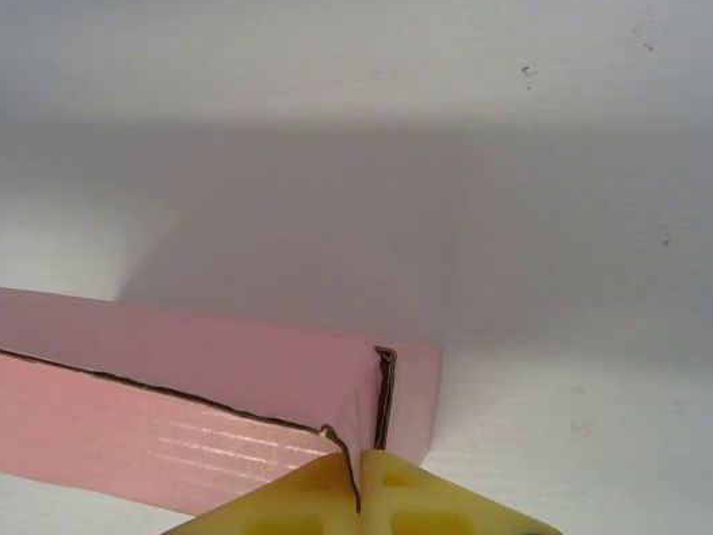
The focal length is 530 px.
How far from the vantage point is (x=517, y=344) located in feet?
0.630

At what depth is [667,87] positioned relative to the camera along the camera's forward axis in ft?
0.630

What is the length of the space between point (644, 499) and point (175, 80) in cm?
25.8

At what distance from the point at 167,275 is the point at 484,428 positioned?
5.86 inches

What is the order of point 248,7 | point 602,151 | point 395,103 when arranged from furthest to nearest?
point 248,7 > point 395,103 > point 602,151

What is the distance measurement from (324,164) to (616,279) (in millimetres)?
121

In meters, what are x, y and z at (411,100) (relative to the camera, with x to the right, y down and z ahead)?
(0.022, -0.068, 0.217)

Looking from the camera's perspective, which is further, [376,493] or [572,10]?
[572,10]

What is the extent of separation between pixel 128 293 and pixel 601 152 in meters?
0.207

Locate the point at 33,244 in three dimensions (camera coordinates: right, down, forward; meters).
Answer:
(-0.162, -0.011, 0.259)

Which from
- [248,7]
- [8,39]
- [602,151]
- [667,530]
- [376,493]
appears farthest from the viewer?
[8,39]

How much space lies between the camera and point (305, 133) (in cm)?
22.8

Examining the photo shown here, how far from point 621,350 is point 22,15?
338 millimetres

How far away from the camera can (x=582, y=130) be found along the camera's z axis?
198mm

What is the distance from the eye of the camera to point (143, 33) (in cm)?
26.1

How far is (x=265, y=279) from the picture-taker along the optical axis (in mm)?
222

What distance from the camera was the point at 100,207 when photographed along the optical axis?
0.825 feet

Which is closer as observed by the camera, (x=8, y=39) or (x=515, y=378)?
(x=515, y=378)

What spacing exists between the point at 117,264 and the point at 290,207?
89 mm

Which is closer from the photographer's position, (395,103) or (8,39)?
(395,103)

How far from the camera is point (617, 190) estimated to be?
0.627 ft

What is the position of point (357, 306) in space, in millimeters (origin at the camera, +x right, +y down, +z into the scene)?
(0, 16, 210)

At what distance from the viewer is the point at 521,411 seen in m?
0.188
